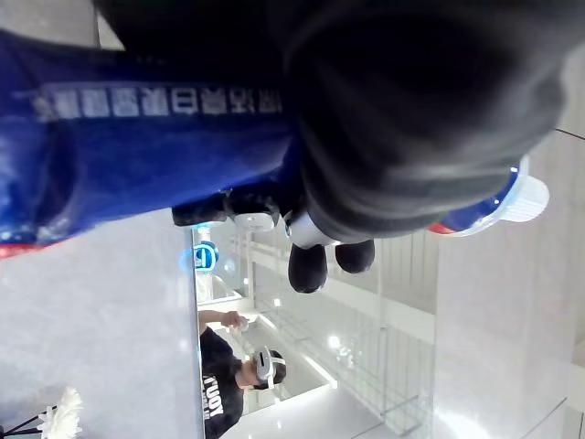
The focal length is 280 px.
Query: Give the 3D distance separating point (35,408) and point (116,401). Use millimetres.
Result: Estimated: 90 mm.
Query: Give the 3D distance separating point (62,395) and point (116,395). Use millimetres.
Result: Estimated: 62 mm.
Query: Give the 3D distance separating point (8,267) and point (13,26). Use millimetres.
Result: Estimated: 263 mm.
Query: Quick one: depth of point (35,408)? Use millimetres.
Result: About 334 mm from the camera.
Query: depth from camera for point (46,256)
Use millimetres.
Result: Close to 325 mm.
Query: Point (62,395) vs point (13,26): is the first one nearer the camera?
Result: No.
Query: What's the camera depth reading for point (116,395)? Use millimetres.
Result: Its depth is about 382 mm.
